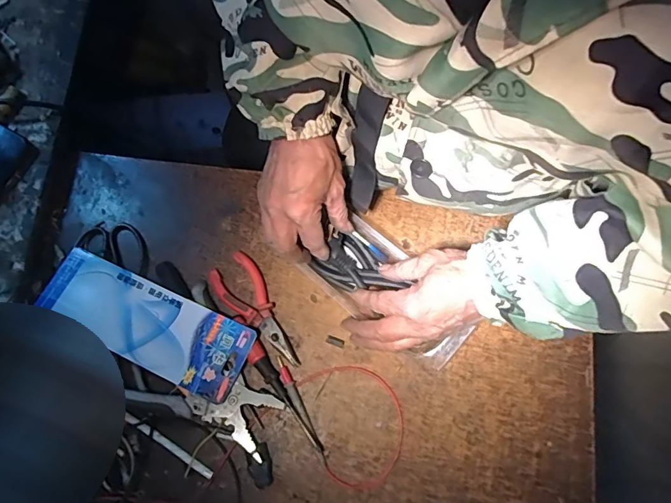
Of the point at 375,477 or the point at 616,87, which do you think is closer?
the point at 616,87

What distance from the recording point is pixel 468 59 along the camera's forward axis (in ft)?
0.672

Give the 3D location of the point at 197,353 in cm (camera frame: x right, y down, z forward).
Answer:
(-15.2, 11.2, 49.4)

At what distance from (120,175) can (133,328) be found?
20.5 centimetres

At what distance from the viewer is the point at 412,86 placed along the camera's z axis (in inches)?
10.22

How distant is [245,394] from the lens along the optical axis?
0.490 m

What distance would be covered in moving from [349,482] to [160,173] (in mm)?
427

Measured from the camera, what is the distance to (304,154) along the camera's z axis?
1.414ft

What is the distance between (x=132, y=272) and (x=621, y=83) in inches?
19.68

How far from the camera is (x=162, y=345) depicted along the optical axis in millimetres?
494

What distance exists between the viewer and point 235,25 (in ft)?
1.328

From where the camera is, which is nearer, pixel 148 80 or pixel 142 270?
pixel 142 270

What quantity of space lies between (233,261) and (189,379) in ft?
0.472

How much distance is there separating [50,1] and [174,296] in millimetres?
449

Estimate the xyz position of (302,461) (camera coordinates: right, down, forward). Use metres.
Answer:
(-0.036, 0.224, 0.489)

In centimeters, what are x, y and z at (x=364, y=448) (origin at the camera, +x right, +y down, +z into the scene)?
(3.0, 21.0, 49.3)

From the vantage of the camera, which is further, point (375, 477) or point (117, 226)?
point (117, 226)

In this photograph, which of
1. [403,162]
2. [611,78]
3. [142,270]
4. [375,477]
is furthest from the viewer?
[142,270]

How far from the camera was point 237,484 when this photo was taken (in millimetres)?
480

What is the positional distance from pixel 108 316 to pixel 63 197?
0.585 ft

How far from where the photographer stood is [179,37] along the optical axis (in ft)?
4.284

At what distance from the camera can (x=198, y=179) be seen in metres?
0.575

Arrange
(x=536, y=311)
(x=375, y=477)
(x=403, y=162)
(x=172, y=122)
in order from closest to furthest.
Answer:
1. (x=536, y=311)
2. (x=403, y=162)
3. (x=375, y=477)
4. (x=172, y=122)
